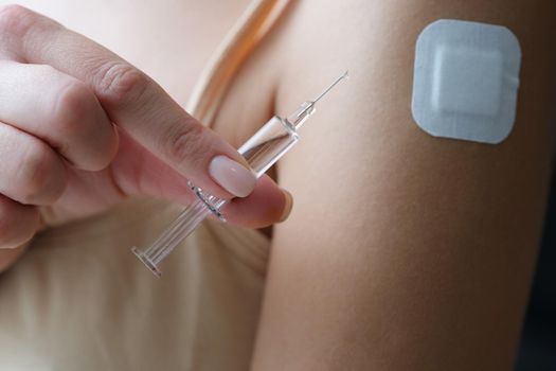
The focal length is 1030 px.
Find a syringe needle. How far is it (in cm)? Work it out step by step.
Position in the image: (332, 86)
Endpoints: (312, 103), (346, 72)
Size in the image = sqrt((346 - 312)**2 + (103 - 72)**2) = 46 px
Actual size ~ 1.3 cm
Distance = focal length * actual size / size in the image = 1030 * 1.3 / 46 = 29.1 cm
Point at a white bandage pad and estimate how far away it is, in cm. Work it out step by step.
Position in the image: (466, 81)
Endpoints: (463, 21), (469, 140)
Size in the image = sqrt((469 - 463)**2 + (140 - 21)**2) = 119 px
Actual size ~ 3.8 cm
Distance = focal length * actual size / size in the image = 1030 * 3.8 / 119 = 32.9 cm
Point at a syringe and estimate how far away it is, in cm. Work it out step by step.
Position in the image: (258, 164)
Endpoints: (144, 262), (345, 71)
Size in the image = sqrt((345 - 144)**2 + (262 - 71)**2) = 277 px
Actual size ~ 8.4 cm
Distance = focal length * actual size / size in the image = 1030 * 8.4 / 277 = 31.2 cm
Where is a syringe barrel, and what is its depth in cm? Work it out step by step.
Position in the image: (269, 144)
Endpoints: (249, 164), (289, 123)
Size in the image = sqrt((289 - 249)**2 + (164 - 123)**2) = 57 px
Actual size ~ 1.7 cm
Distance = focal length * actual size / size in the image = 1030 * 1.7 / 57 = 30.7 cm
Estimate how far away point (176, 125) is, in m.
0.287
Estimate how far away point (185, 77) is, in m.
0.354
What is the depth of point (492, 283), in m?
0.324
